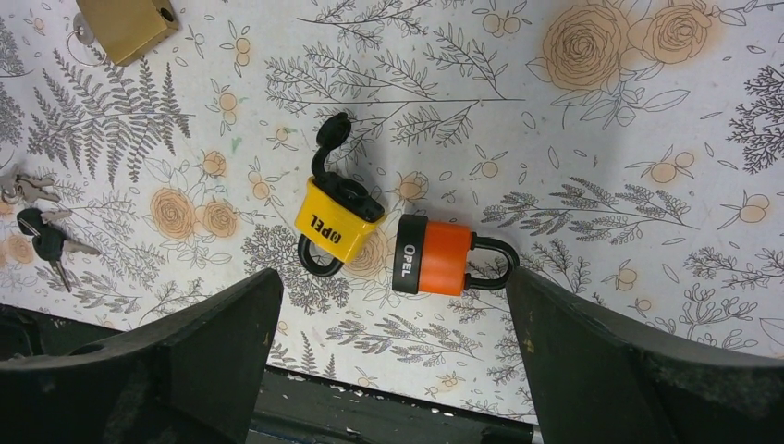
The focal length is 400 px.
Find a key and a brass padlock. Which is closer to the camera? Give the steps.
Key: pixel (50, 240), depth ≈ 32.4 cm
Brass padlock: pixel (131, 23), depth ≈ 24.4 cm
Depths: 24.4 < 32.4
Answer: brass padlock
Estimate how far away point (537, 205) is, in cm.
22.9
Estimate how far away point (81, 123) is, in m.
0.294
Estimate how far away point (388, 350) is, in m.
0.280
